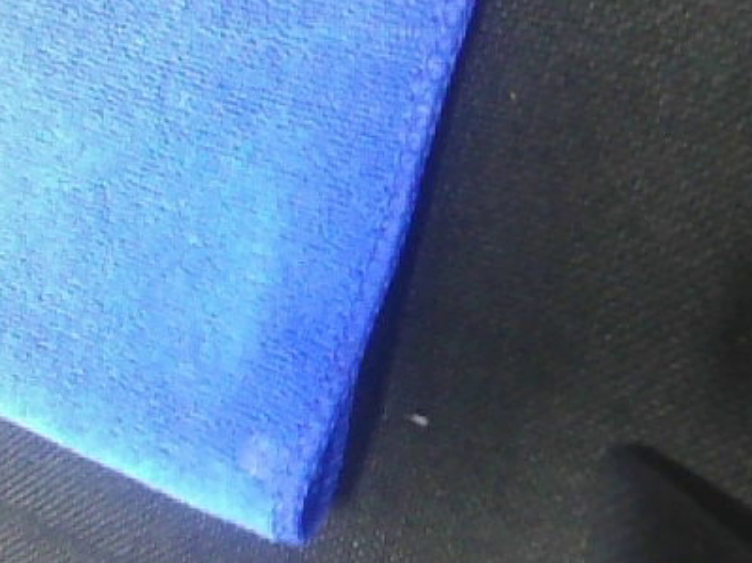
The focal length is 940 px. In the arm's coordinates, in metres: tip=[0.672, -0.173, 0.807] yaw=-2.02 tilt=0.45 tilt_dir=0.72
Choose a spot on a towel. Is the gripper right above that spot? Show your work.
Towel: pixel (61, 138)
Spot straight below the gripper: (380, 406)
Offset right in the picture ≈ -0.062 m
Offset up in the picture ≈ 0.045 m
Picture right, in the arm's axes = (cos(yaw), sin(yaw)) = (cos(-2.02), sin(-2.02)) = (-0.434, -0.901)
Picture up, in the arm's axes = (-sin(yaw), cos(yaw)) = (0.901, -0.434)
Move = offset right * picture right + offset up * picture up = -0.062 * (-0.434, -0.901) + 0.045 * (0.901, -0.434) = (0.067, 0.036) m
Goal = tip + move = (0.672, -0.173) + (0.067, 0.036) = (0.739, -0.137) m
Length of the move = sqrt(0.067^2 + 0.036^2) = 0.076 m
Lined up (within 0.02 m)? 0.076 >= 0.02, so no
